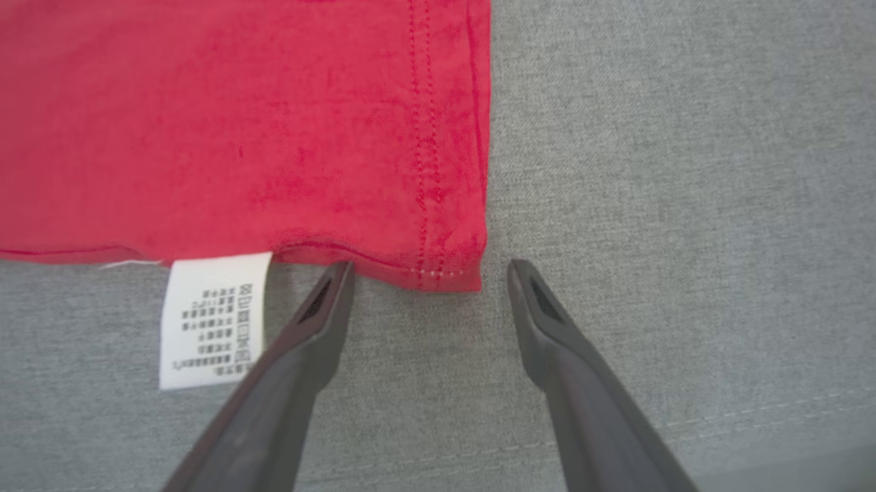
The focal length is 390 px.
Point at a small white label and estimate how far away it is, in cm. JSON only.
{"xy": [211, 315], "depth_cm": 9.7}
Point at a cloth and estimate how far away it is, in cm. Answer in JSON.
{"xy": [214, 103], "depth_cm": 11.2}
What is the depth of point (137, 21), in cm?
11.3
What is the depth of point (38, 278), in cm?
10.7
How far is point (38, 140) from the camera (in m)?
0.109
